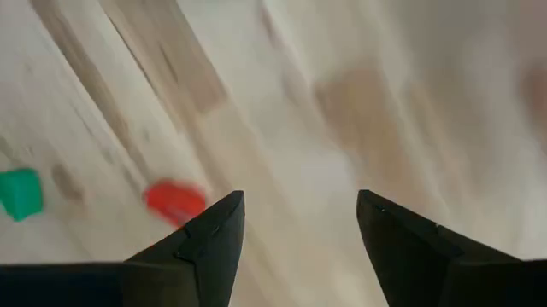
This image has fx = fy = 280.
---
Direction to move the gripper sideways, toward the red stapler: left.
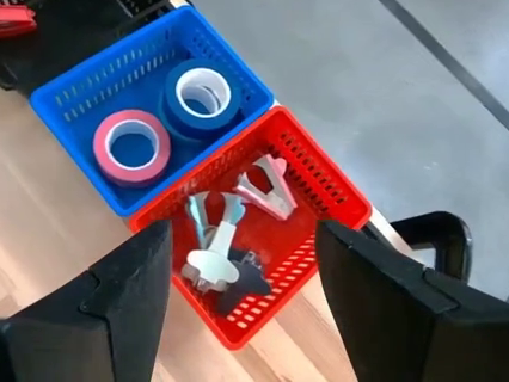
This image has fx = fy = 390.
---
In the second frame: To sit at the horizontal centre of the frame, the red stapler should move right.
